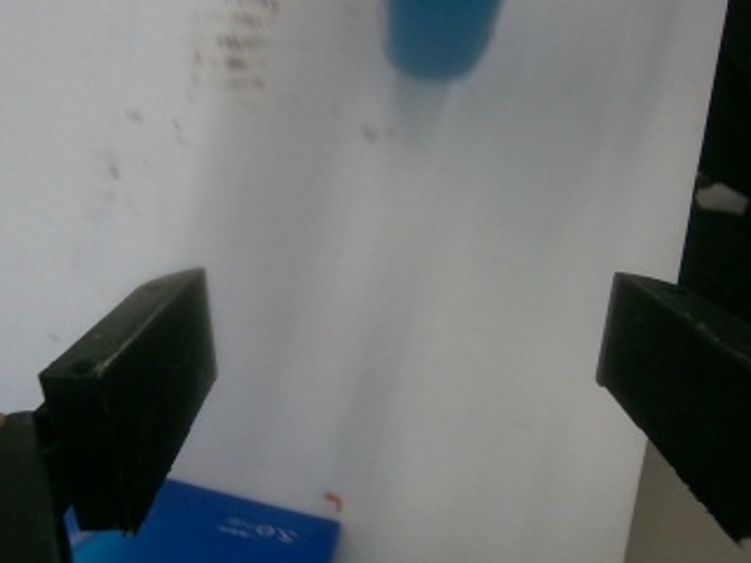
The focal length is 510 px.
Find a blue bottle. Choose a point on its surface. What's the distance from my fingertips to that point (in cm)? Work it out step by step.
Where the fingertips would meet: at (400, 315), depth ≈ 11.4 cm
Blue bottle: at (442, 29), depth ≈ 26.0 cm
Forward = object depth − fingertip depth = 26.0 − 11.4 = 14.6 cm
Right of the fingertips ≈ 3.4 cm
Down from the fingertips ≈ -13.7 cm
Distance = √(forward² + right² + down²) = √(14.6² + 3.4² + (-13.7)²) = 20.3 cm
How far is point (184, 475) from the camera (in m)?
0.263
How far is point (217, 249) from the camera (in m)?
0.265
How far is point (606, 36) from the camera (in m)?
0.255
